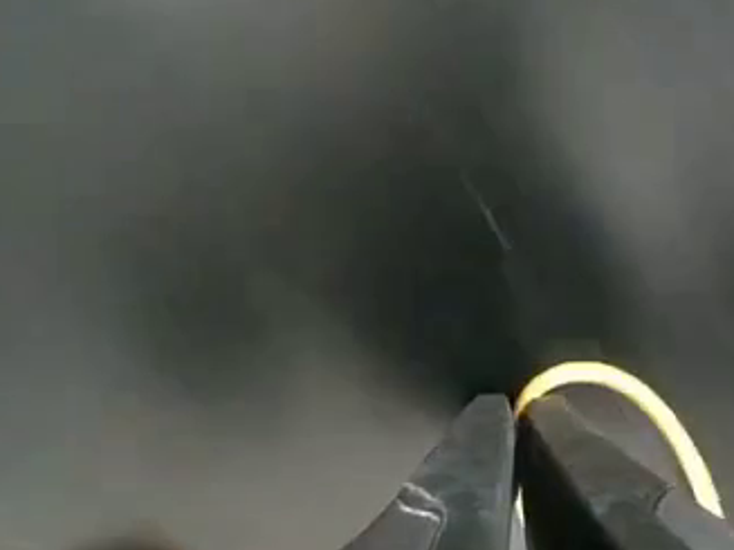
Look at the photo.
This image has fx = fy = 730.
### Using depth, how far is the spot at (443, 232) from the spot at (290, 346)?
2.9 centimeters.

### depth from camera for the spot at (721, 72)
9.6 centimeters.

### What depth would a depth sensor at the camera report for the spot at (468, 512)?
6.7 centimeters.

### distance camera the spot at (690, 288)
10.3 centimeters.

### Depth to the spot at (138, 385), please.
11.6 centimeters.

### quick q: the spot at (443, 232) under 8 centimeters from the cam? Return a boolean.
False

### camera to the spot at (353, 81) distance pls
10.3 centimeters.

### Guess how far the spot at (290, 346) is from the lens.
11.2 centimeters.

